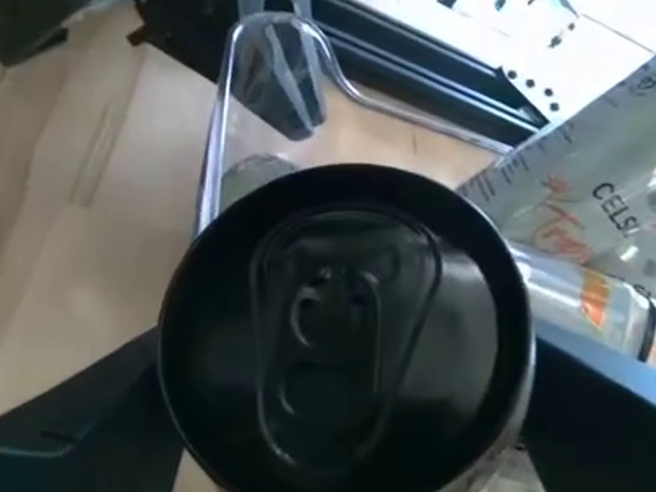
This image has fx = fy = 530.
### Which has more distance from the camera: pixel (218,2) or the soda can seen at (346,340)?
Pixel (218,2)

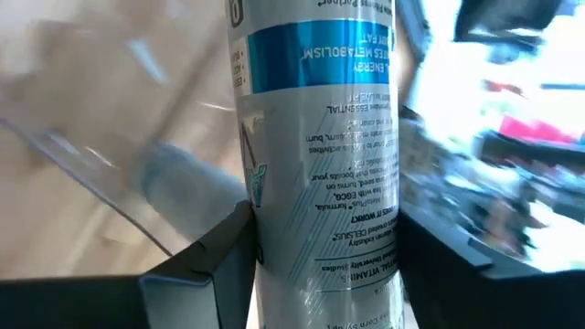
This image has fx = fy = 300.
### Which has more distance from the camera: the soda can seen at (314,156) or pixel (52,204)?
Pixel (52,204)

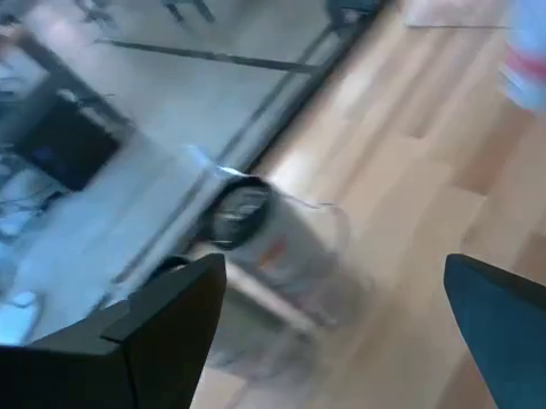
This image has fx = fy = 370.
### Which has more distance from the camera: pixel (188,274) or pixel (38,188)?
Pixel (38,188)

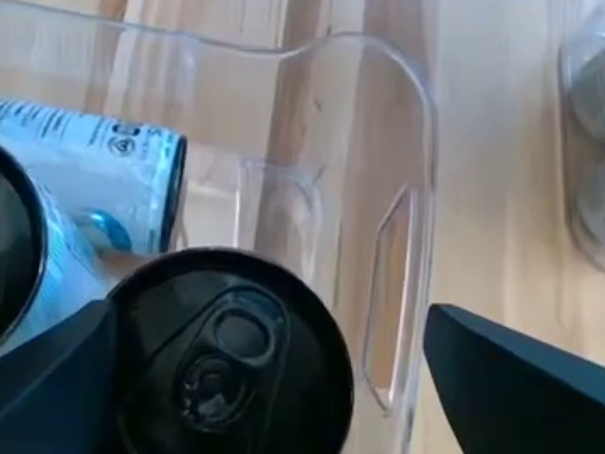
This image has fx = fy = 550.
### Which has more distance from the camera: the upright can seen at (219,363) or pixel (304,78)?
Pixel (304,78)

